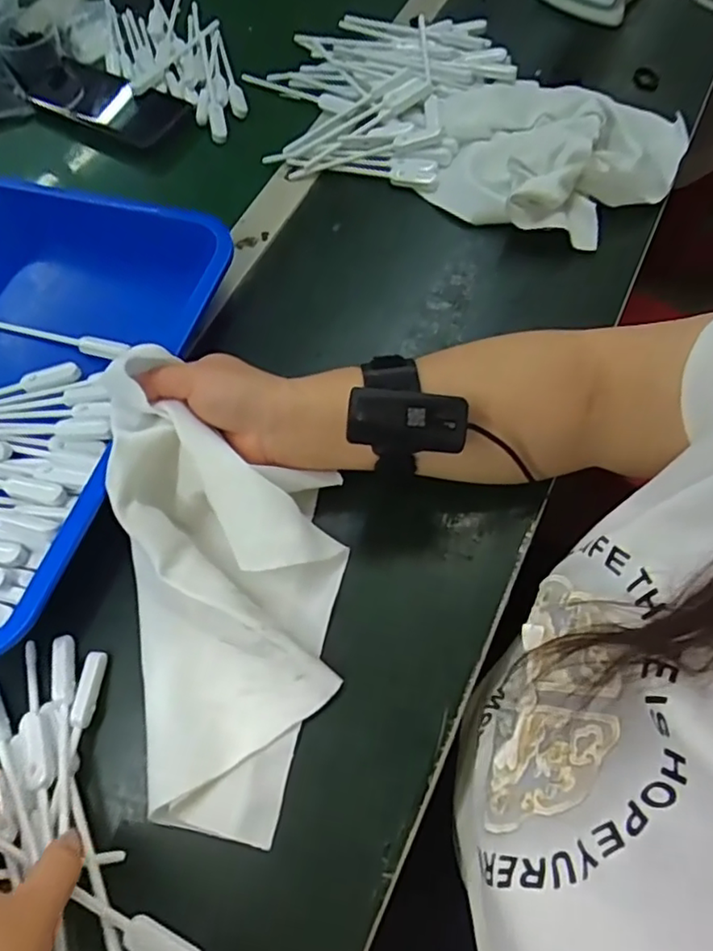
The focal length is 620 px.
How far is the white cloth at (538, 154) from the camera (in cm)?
55.6
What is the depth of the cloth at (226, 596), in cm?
36.7
